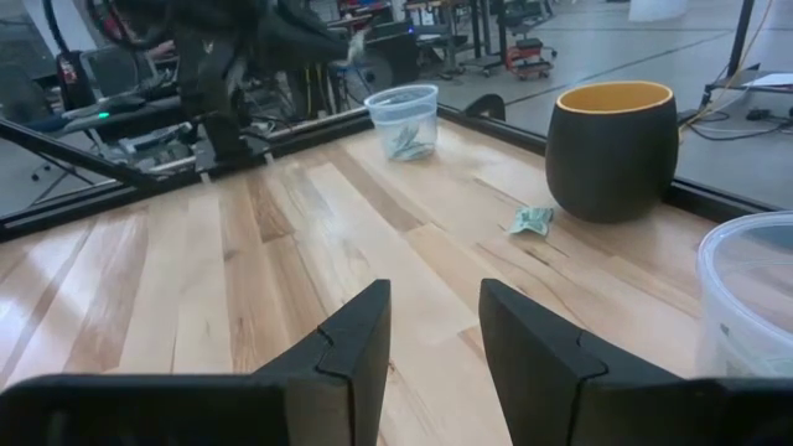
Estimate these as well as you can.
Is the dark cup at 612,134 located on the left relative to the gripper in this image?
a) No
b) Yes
a

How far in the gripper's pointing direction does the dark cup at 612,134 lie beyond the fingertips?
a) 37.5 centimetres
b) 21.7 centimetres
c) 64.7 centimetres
b

